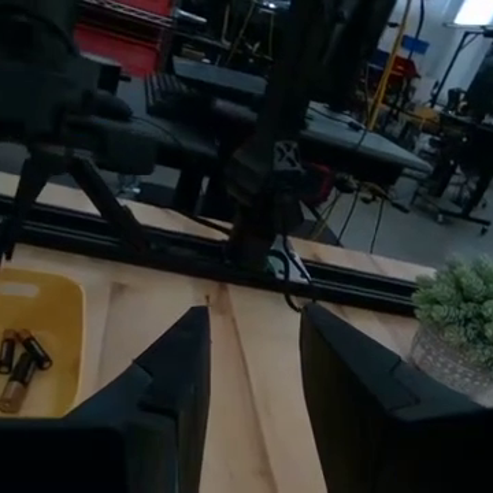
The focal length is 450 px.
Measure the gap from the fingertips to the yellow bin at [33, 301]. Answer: 0.298 metres
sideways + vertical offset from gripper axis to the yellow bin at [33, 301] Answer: 0.151 metres left, 0.114 metres down
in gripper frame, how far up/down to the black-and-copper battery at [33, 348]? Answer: 0.143 metres down
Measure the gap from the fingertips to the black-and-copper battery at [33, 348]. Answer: 0.290 metres
